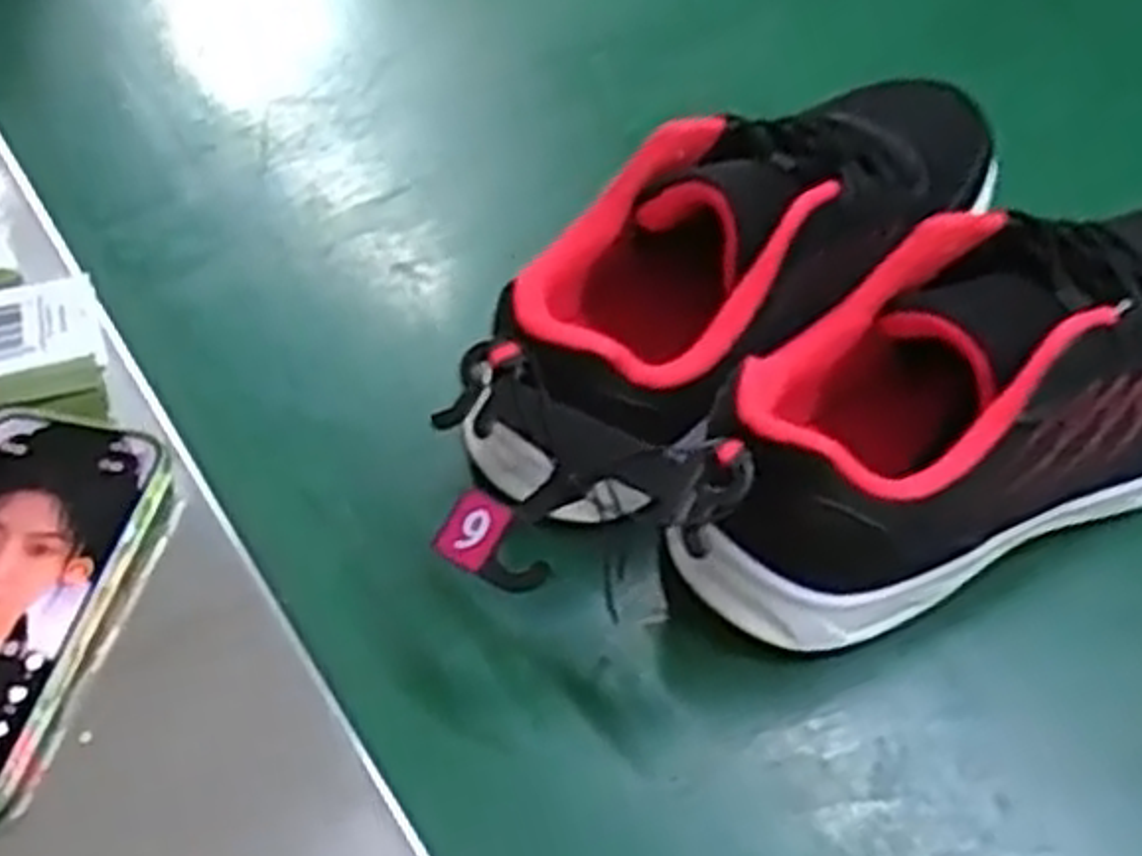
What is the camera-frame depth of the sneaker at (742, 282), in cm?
48.8
